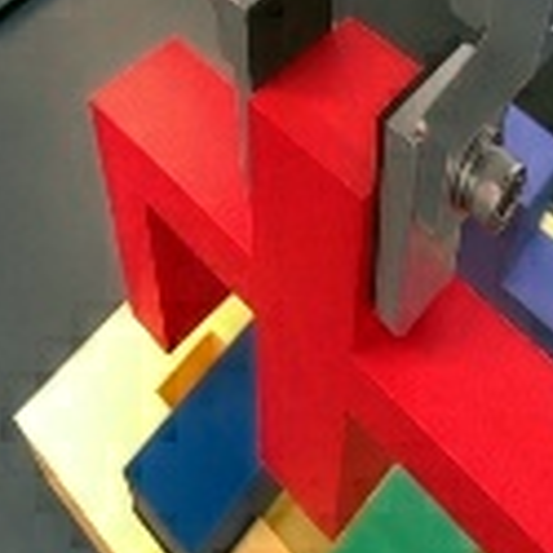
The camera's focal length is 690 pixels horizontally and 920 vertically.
Find the real distance, not the image one, between the point at (533, 15) and the point at (369, 183). -> 0.035 metres
Compare the depth of the point at (356, 263) and the point at (205, 488). Which is farther? -> the point at (205, 488)
So which is further, the point at (294, 64) or the point at (533, 15)? -> the point at (294, 64)
From the point at (347, 329), how far is the point at (294, 64)? -> 0.041 metres
Depth reading at the point at (369, 183)? -> 0.122 metres
Say the depth of the point at (347, 329). -> 0.141 metres
If I'm looking through this camera, how far away is the point at (440, 493)? -> 0.140 metres
